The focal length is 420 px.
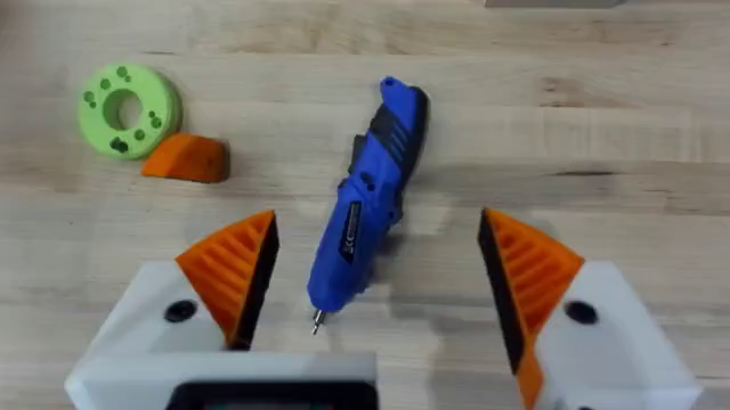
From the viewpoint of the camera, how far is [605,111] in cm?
36.3

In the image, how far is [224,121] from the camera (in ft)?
1.27

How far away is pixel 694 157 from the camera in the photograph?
1.169 feet

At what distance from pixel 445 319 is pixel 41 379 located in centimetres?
38.9

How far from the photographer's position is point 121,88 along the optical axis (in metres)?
0.38

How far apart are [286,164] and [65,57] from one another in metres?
0.24

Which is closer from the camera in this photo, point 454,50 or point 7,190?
point 454,50

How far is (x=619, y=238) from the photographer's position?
360 millimetres

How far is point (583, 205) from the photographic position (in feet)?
1.19

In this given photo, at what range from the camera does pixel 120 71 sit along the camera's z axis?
14.97 inches

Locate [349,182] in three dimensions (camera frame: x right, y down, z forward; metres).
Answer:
(-0.017, -0.013, 0.342)

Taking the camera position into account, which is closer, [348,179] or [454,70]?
[348,179]

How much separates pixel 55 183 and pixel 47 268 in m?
0.08

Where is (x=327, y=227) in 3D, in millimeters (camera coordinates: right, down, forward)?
(-35, 24, 347)

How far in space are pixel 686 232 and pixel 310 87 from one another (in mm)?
351

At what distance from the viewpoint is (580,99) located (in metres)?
0.36
